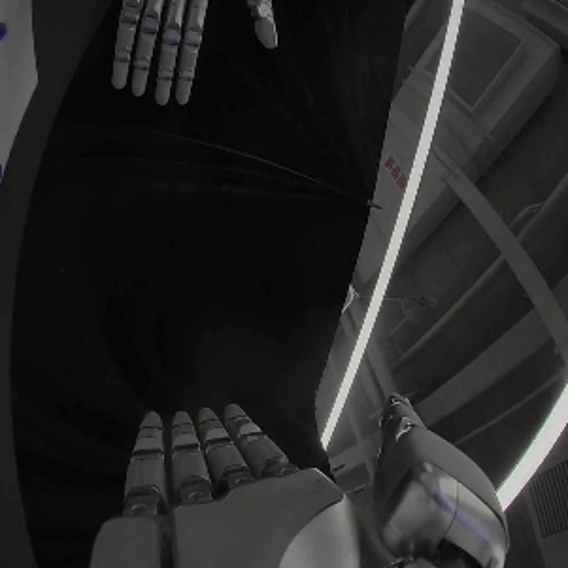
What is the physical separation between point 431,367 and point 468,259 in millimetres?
1163

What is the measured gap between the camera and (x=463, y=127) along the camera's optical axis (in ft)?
5.76

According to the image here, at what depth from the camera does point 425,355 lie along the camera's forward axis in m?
2.82

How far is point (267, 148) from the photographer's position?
0.81 m

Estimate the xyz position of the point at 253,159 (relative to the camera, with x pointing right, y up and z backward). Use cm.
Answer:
(-9.9, 32.3, -79.5)

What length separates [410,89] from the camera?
2.39m

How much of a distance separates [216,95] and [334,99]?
18.28 inches

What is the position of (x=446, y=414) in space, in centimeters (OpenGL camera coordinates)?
(194.3, -120.8, -248.1)

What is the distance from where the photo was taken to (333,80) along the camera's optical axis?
0.84 meters

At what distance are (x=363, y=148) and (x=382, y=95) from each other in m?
0.23

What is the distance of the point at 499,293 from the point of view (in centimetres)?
209.7

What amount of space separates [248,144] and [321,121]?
12.14 inches

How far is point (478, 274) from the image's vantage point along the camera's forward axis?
2.26 m

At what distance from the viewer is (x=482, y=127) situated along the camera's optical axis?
5.311 feet

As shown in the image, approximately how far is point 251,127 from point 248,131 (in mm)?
16

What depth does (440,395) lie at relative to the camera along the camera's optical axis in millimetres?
2531

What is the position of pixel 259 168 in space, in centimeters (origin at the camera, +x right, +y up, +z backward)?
(-8.2, 30.4, -81.5)

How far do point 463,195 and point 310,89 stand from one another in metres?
1.48
